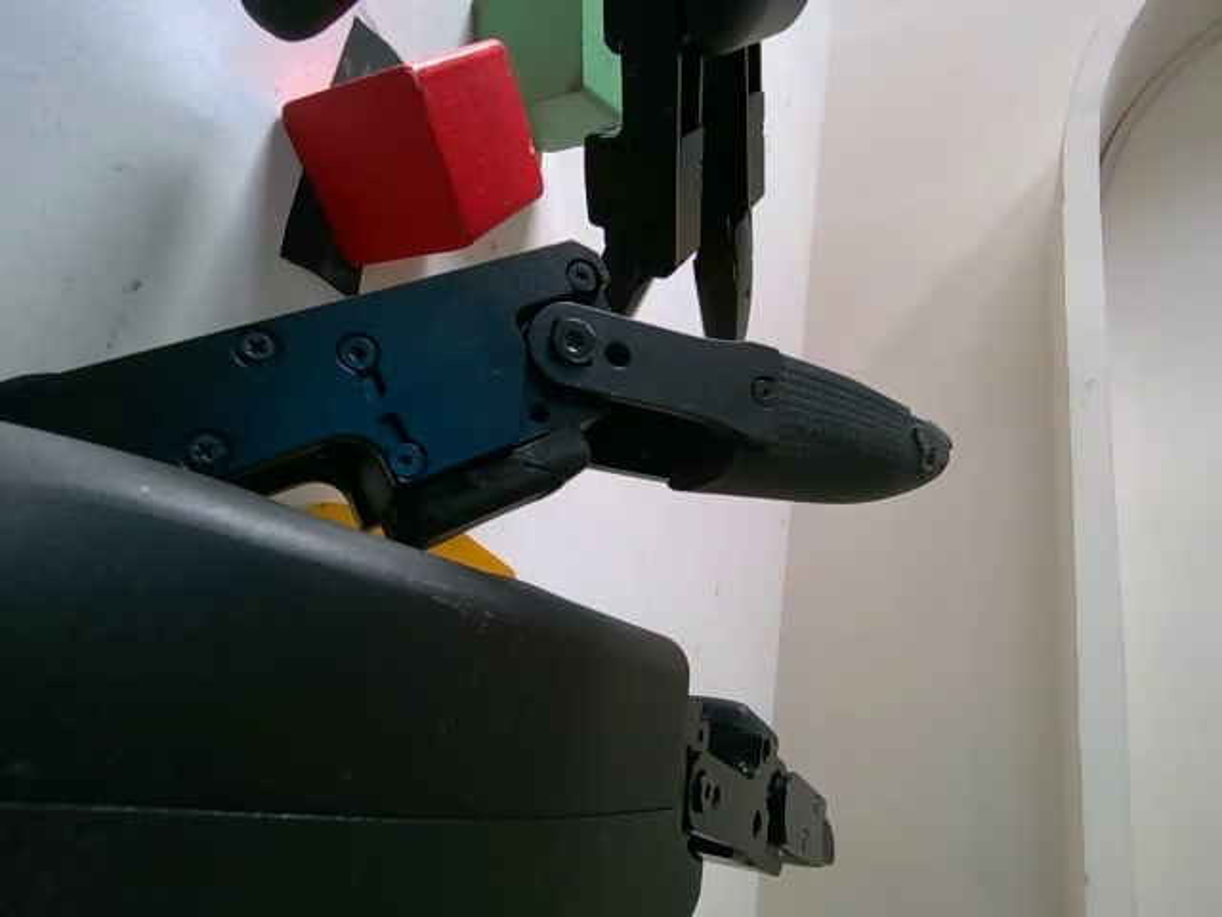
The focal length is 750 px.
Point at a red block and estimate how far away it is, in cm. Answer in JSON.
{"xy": [417, 151], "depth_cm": 18.8}
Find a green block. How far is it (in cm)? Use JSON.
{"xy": [566, 71], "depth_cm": 24.9}
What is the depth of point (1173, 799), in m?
0.571
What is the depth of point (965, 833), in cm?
56.9
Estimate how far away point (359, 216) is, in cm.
20.7
